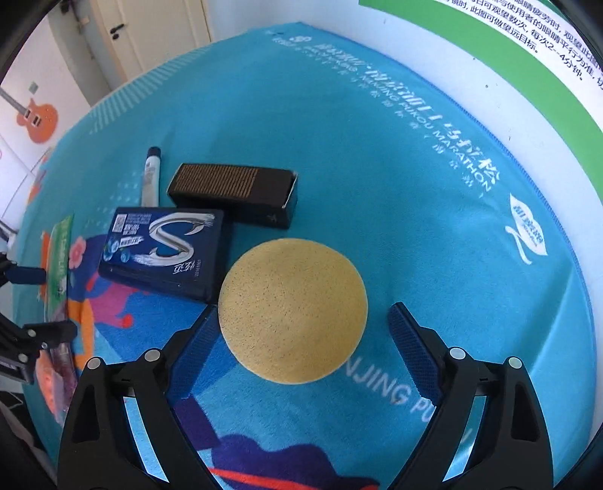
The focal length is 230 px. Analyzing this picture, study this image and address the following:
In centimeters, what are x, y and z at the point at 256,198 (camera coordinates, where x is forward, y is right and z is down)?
(11.7, -2.5, -2.5)

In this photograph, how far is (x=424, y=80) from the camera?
22.3 centimetres

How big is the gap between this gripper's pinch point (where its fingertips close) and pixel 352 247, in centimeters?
4.5

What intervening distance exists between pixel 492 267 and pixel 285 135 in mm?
187

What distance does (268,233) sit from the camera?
13.7 cm

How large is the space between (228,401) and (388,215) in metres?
0.146

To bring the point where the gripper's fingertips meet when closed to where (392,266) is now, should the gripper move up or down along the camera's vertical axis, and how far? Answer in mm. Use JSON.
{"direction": "up", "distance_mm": 25}

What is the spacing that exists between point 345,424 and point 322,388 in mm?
25

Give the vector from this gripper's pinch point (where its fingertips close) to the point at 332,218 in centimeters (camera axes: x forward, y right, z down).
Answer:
(1.1, 1.6, -5.4)

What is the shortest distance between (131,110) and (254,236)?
0.301 meters

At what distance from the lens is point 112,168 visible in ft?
0.559

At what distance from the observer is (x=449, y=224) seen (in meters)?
0.138

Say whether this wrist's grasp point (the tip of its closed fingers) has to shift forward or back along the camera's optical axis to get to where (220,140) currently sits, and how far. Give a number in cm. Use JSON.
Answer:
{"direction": "forward", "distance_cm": 4.2}

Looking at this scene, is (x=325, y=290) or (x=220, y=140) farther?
(x=220, y=140)

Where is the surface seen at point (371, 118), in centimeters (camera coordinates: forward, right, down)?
(18.0, 6.0, -11.6)

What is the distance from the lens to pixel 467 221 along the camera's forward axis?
0.139 m

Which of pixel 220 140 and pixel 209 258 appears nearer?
pixel 209 258

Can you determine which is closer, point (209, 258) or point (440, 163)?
point (209, 258)

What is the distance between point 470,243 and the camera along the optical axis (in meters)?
0.132

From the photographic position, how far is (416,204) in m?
0.144

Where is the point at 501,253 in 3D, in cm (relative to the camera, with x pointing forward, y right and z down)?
(12.8, 14.9, 0.5)

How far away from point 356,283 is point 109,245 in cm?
15.4

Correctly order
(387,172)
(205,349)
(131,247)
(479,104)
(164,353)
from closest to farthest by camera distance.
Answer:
(164,353), (205,349), (131,247), (387,172), (479,104)

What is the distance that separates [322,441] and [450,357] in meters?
0.081

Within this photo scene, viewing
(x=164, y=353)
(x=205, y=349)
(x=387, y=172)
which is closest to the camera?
(x=164, y=353)

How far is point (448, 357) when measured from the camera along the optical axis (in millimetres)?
65

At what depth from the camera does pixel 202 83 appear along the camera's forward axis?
0.222 m
